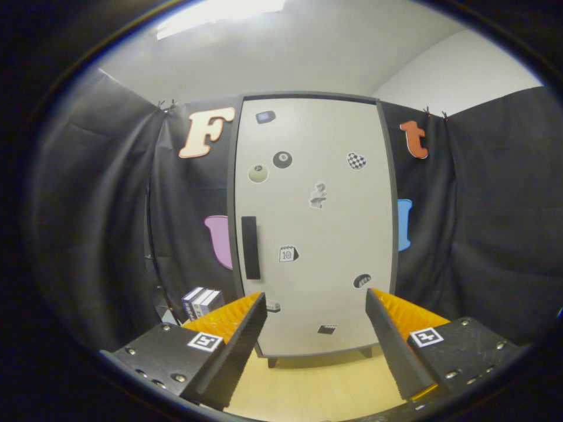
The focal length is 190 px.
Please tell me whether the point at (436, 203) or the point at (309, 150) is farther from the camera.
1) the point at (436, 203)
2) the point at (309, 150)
1) the point at (436, 203)

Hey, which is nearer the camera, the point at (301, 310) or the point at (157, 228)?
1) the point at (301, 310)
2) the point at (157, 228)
1) the point at (301, 310)

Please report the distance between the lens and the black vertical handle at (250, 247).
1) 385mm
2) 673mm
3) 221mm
1) 385mm

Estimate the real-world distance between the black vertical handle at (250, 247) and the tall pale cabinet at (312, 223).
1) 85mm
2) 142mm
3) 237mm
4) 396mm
2) 142mm

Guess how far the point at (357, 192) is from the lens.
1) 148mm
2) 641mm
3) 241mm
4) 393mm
4) 393mm

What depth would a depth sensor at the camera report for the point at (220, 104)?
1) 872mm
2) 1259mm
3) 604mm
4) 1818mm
1) 872mm

